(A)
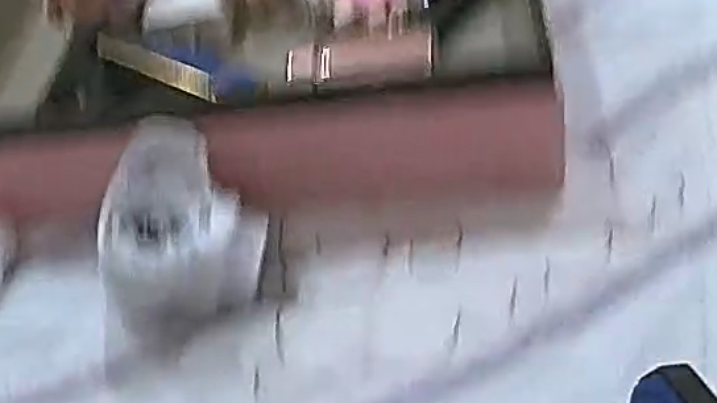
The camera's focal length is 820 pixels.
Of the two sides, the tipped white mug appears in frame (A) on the left.
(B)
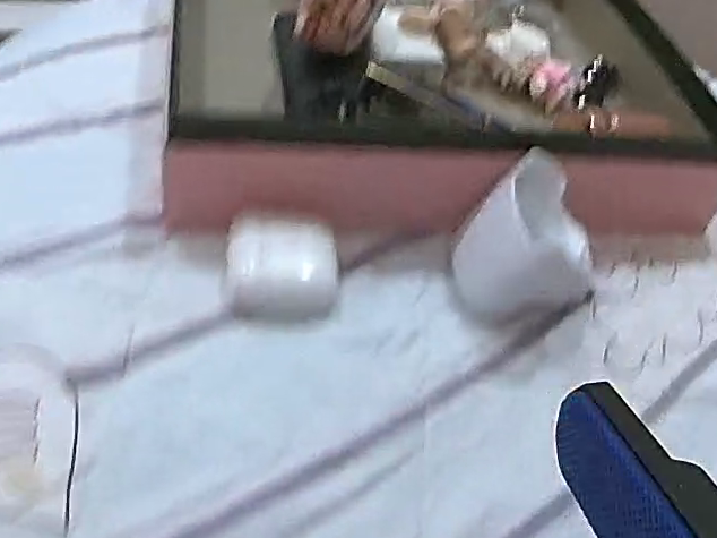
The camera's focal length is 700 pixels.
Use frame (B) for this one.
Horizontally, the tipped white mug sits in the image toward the right.
